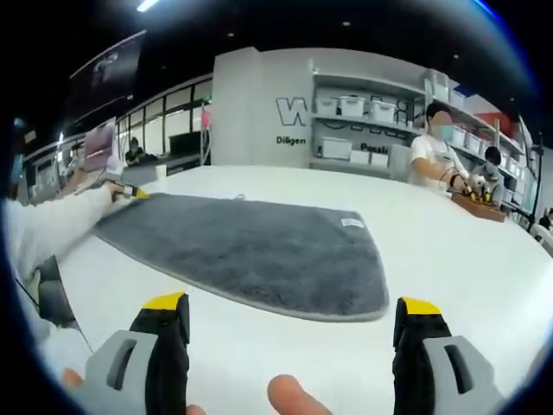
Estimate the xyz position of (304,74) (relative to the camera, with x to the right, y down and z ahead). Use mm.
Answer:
(281, -2152, 2184)

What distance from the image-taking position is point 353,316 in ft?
0.576

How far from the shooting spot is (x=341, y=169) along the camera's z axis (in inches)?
100.87

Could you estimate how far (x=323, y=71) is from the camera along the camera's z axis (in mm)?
2122

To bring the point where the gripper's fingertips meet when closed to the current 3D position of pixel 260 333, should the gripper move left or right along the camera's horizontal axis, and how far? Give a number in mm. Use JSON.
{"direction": "left", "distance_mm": 38}

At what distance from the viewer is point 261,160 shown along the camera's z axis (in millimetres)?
2862

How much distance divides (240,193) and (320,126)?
7.617ft

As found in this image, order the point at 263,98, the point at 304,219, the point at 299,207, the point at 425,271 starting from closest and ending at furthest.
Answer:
the point at 425,271, the point at 304,219, the point at 299,207, the point at 263,98

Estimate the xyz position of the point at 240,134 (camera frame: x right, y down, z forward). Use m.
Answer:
(-0.736, -1.305, 2.686)

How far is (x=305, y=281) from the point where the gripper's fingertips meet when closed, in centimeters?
10.9

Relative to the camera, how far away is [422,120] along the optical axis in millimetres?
1954

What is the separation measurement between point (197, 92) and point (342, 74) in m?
3.189

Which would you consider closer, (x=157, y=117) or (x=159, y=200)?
(x=159, y=200)

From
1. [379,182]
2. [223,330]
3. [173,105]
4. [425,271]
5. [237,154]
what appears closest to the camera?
[223,330]

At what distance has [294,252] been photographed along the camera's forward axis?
0.967 feet

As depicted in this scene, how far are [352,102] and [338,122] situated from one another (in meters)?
0.684

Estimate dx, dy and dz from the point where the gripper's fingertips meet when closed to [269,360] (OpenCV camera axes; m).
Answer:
(-0.027, 0.082, 0.004)

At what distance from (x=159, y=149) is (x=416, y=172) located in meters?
5.270

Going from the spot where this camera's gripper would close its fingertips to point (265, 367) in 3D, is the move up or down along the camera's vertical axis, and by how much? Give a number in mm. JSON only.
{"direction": "down", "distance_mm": 85}

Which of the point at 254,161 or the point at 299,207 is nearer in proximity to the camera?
the point at 299,207

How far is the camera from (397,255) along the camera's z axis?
0.953ft

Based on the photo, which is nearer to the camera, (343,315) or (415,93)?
(343,315)

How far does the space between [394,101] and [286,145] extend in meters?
1.884

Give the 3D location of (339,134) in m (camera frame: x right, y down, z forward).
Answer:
(0.782, -1.195, 2.438)

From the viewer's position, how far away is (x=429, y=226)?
0.407 metres

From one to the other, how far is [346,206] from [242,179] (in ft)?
1.622

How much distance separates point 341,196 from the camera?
607mm
